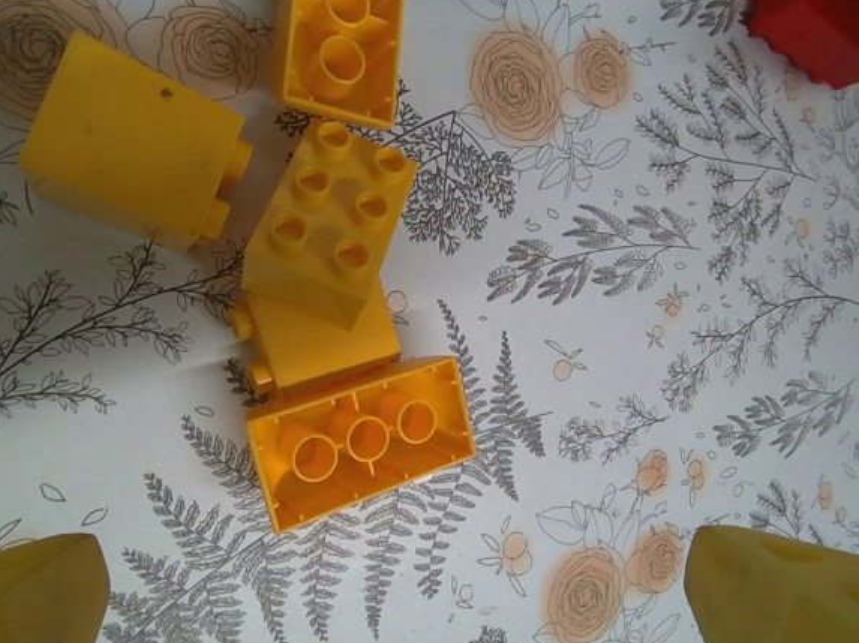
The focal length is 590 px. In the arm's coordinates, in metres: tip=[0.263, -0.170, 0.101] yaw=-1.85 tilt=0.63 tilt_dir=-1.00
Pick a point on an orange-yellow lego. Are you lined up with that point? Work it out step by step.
Orange-yellow lego: at (128, 147)
Where the gripper would land if lowered vertically: (281, 474)
Gap right in the image ~ -0.037 m
Gap up in the image ~ 0.078 m
Image right, in the arm's axes = (cos(yaw), sin(yaw)) = (cos(-1.85), sin(-1.85)) = (-0.276, -0.961)
Image up, in the arm's axes = (-sin(yaw), cos(yaw)) = (0.961, -0.276)
Move = gap right * image right + gap up * image up = -0.037 * (-0.276, -0.961) + 0.078 * (0.961, -0.276) = (0.085, 0.014) m
New position = tip + move = (0.263, -0.170) + (0.085, 0.014) = (0.348, -0.156) m
Length of the move = sqrt(0.085**2 + 0.014**2) = 0.086 m
Lined up (within 0.02 m)? 0.086 >= 0.02, so no
